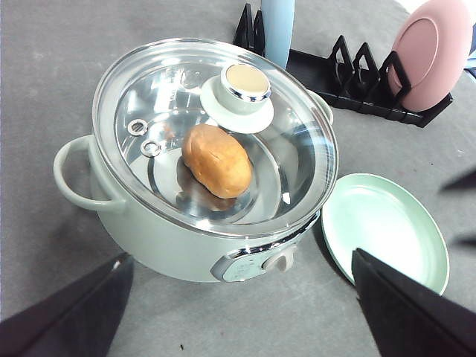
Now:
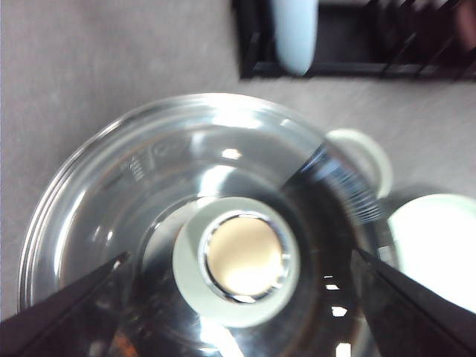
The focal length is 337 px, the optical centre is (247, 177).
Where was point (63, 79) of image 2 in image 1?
[109, 55]
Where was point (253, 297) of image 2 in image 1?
[249, 96]
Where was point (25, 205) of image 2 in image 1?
[64, 120]
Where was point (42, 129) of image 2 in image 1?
[87, 79]
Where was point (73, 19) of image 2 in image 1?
[122, 25]
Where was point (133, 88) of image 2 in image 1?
hidden
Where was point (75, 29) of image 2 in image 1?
[123, 30]
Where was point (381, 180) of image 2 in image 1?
[328, 120]
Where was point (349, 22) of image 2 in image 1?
[313, 69]
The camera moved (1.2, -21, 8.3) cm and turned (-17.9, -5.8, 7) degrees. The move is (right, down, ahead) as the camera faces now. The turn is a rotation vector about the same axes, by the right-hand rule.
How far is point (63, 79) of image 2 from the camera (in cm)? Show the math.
In image 1: (109, 55)
Lens distortion: small
Without the rotation = (109, 55) rotated by (17.9, 5.8, -7) degrees = (105, -55)
Shift in y = -55 − 79 = -134 px
Pixels from centre = -55 − 177 = -232 px
Depth = (focal length × move down − pixels from centre × move ahead) / shift = (337 × (-21) − (-232) × 8.3) / (-134) = (-7077 − (-1925.6)) / (-134) = -5151.4 / (-134) = 38.4 cm
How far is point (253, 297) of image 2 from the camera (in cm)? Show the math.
In image 1: (249, 96)
Lens distortion: small
Without the rotation = (249, 96) rotated by (17.9, 5.8, -7) degrees = (268, -31)
Shift in y = -31 − 297 = -328 px
Pixels from centre = -31 − 177 = -208 px
Depth = (focal length × move down − pixels from centre × move ahead) / shift = (337 × (-21) − (-208) × 8.3) / (-328) = (-7077 − (-1726.4)) / (-328) = -5350.6 / (-328) = 16.3 cm
